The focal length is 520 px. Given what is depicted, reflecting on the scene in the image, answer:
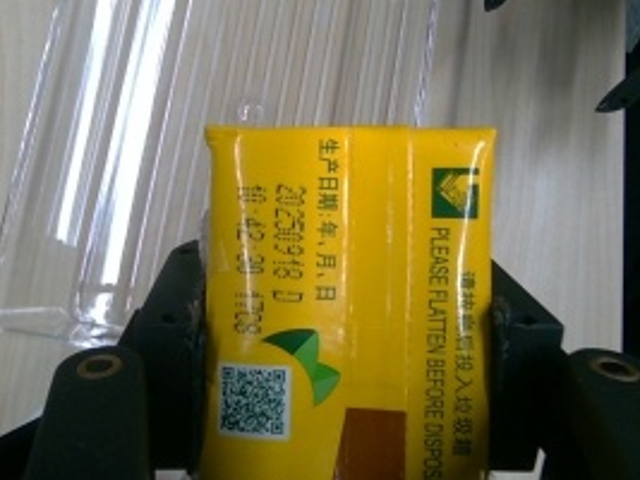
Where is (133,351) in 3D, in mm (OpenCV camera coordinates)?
(-27, 16, 72)

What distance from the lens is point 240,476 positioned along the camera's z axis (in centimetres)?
7.6

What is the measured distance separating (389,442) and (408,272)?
25mm

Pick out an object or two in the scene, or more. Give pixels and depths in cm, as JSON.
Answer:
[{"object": "yellow drink carton", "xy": [346, 318], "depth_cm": 7.8}, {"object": "tray", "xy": [118, 159], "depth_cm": 27.9}]

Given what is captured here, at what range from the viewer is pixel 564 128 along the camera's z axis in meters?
0.297

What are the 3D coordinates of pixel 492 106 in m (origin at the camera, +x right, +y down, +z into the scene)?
(0.095, -0.073, 0.296)

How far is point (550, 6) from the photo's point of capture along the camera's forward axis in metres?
0.307

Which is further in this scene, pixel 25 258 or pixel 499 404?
pixel 25 258

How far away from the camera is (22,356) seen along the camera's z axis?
26.1cm

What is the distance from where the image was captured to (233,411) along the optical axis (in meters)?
0.076

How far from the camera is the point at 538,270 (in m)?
0.284

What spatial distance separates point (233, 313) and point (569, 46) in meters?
0.298

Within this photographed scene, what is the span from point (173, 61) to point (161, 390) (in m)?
0.255

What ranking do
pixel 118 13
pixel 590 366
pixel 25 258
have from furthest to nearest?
pixel 118 13, pixel 25 258, pixel 590 366

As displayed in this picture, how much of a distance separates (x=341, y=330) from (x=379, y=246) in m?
0.014

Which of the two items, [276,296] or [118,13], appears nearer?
[276,296]

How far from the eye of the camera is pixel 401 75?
0.971 ft

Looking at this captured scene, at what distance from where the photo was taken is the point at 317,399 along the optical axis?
0.077 meters
